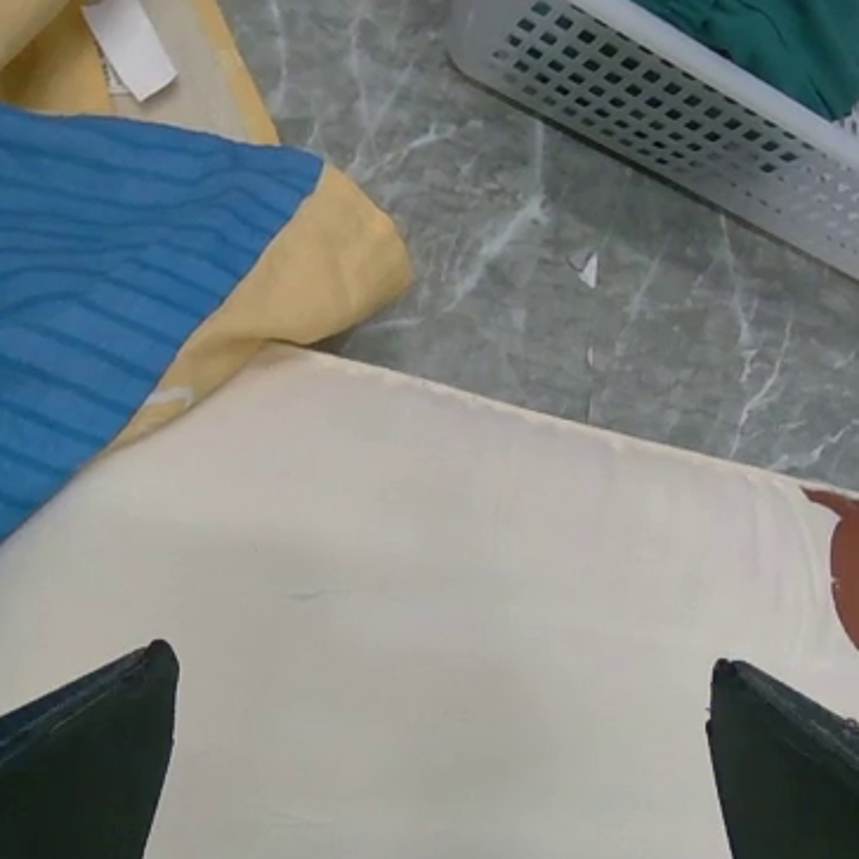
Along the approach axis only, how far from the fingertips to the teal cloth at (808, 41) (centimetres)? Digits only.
31.1
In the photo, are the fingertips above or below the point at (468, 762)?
above
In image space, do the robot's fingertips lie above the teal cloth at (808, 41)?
no
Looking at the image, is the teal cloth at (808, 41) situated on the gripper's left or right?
right
